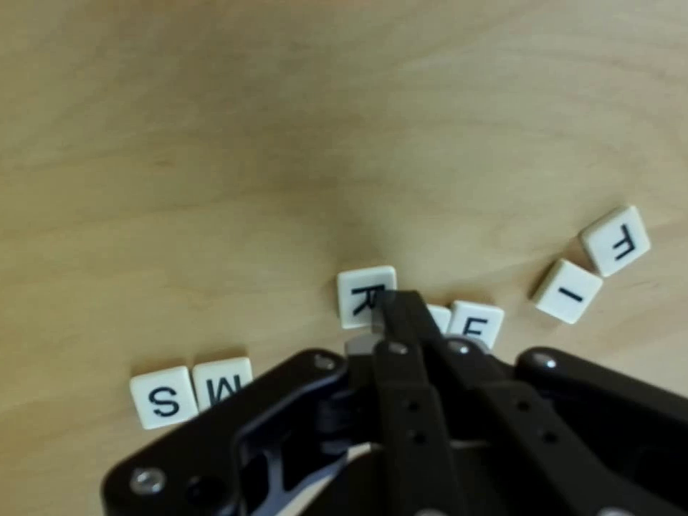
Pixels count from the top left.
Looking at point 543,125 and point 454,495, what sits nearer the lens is point 454,495.
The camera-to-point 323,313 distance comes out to 172 mm.
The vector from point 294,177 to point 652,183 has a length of 120 mm.
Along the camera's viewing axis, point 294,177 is 154 mm out.
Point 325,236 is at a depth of 163 mm.
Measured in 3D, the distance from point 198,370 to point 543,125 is 132 mm.
